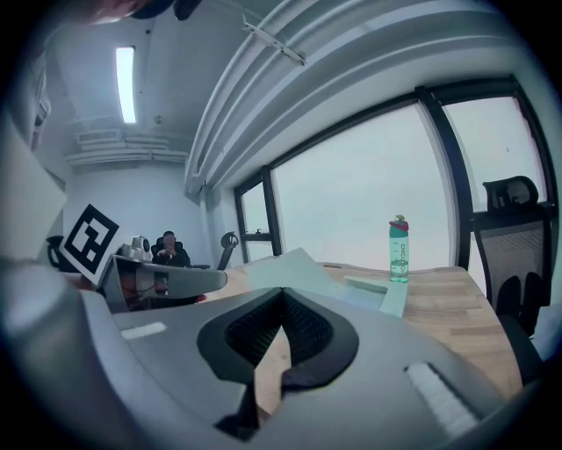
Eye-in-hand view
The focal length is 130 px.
Depth to the person at [169, 251], please. No need to be exact. Reply in plain English.
Answer:
The person at [169, 251] is at a depth of 146 centimetres.
Find the distance between the surface at [379, 125] and the camera. No need to be exact. Reply in plain English.
Answer:
The surface at [379, 125] has a depth from the camera of 70 centimetres.
please estimate depth for the surface at [404, 236]
No need to be exact. Reply in plain English.
Answer:
From where the picture was taken, the surface at [404, 236] is about 39 centimetres away.
Calculate the distance from the surface at [282, 171] to the person at [169, 251]. No need to be exact. Reply in plain English.
Answer:
The Euclidean distance from the surface at [282, 171] to the person at [169, 251] measures 184 centimetres.
How far into the scene is the surface at [393, 169], counting from the camera? No need to be exact. Reply in plain English.
Answer:
From the lens, the surface at [393, 169] is about 70 centimetres away.
